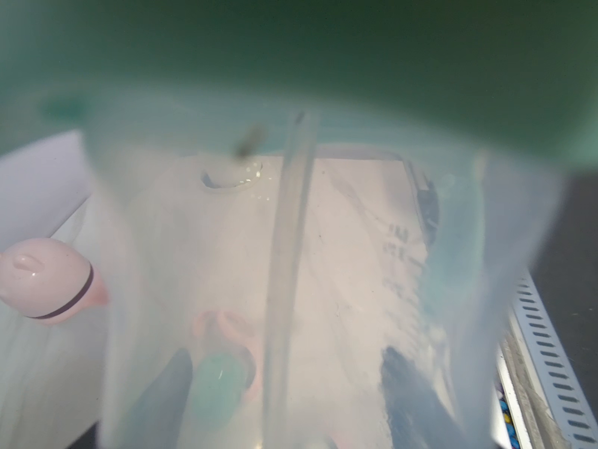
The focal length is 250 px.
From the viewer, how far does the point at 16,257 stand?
0.21 m

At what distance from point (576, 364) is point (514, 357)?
2.62 inches

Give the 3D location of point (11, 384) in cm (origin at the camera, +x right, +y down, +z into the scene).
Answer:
(-38.1, 19.8, 31.5)

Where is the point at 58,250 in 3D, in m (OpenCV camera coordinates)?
(-0.237, 0.024, 0.236)

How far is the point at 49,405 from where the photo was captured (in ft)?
0.99

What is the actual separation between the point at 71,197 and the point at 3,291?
42.1 centimetres

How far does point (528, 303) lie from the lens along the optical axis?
0.38 m

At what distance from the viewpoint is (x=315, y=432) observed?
5.9 centimetres

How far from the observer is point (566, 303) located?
0.37 m

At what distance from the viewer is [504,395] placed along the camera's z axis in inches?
12.25

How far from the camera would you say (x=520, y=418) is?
296 mm

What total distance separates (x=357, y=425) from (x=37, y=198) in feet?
2.18

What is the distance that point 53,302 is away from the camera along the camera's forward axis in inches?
9.22

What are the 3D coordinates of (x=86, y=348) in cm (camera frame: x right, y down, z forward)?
(-30.2, 16.3, 34.3)

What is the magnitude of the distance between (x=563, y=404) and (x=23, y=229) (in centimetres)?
85.8

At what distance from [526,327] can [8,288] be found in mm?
585

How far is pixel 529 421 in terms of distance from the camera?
29.4 centimetres
